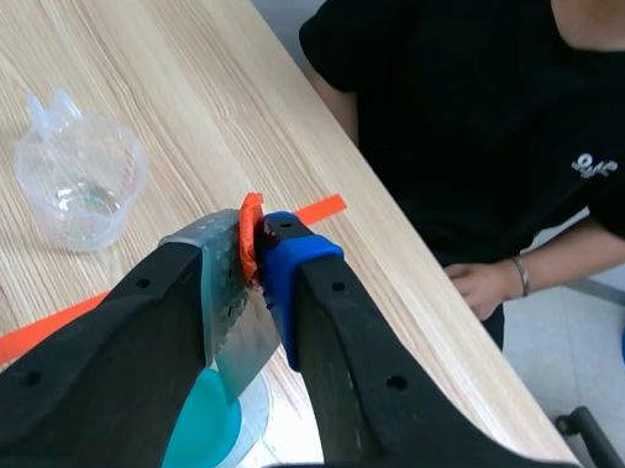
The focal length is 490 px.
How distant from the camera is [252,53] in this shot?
0.593 meters

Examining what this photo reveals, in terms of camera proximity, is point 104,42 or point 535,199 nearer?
point 104,42

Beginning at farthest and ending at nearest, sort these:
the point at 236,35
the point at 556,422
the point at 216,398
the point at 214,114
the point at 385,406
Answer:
the point at 556,422
the point at 236,35
the point at 214,114
the point at 216,398
the point at 385,406

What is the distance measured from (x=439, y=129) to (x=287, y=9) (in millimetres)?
483

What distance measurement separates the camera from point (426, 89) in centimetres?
56.7

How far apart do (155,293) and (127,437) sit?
24 millimetres

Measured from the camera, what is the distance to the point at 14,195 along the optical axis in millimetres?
411

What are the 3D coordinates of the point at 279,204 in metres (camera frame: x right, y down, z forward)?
(-0.035, -0.032, 0.511)

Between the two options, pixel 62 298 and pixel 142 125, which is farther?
pixel 142 125

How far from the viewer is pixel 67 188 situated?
426mm

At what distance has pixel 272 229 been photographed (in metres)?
0.114

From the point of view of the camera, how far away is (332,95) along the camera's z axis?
0.640m

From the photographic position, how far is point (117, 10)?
54.5 centimetres

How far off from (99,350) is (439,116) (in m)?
0.564

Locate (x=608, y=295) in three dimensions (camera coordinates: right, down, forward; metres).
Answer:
(1.021, 0.213, 1.684)

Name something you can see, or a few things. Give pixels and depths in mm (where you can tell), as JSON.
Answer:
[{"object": "empty clear measuring cup", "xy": [79, 183]}, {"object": "strip", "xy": [248, 343]}, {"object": "blue cup", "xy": [208, 430], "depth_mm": 371}]

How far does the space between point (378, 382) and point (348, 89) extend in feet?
2.006

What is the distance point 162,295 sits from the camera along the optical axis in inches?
3.34
